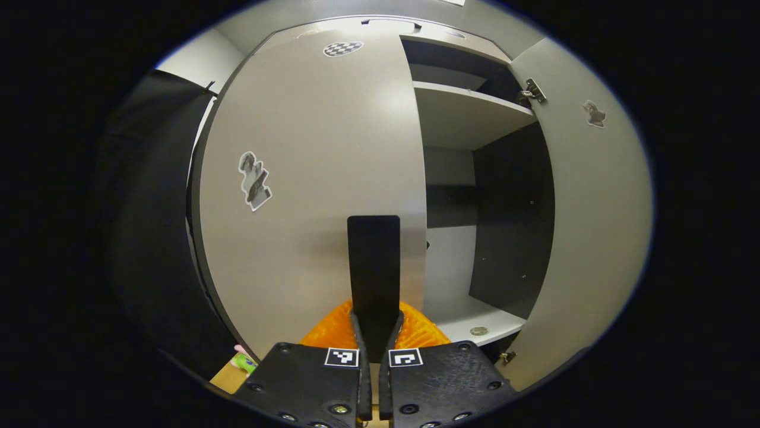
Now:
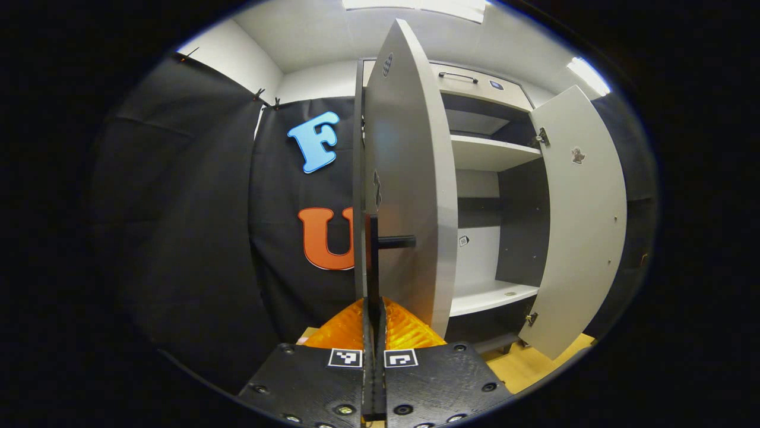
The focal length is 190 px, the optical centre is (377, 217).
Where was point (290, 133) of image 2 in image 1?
hidden
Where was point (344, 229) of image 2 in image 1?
hidden
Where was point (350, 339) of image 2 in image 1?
on the gripper
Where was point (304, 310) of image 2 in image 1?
hidden
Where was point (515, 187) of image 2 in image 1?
[496, 171]
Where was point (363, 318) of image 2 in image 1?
on the gripper
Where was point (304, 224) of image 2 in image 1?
hidden
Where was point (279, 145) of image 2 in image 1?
hidden
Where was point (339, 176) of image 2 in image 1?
hidden
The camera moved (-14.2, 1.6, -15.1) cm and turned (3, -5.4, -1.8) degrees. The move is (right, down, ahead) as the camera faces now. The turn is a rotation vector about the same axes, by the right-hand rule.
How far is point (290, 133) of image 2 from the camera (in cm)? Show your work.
Match in image 1: hidden, so can't triangulate
Estimated depth ≈ 79.3 cm
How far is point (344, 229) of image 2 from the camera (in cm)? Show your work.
Match in image 1: hidden, so can't triangulate
Estimated depth ≈ 80.5 cm
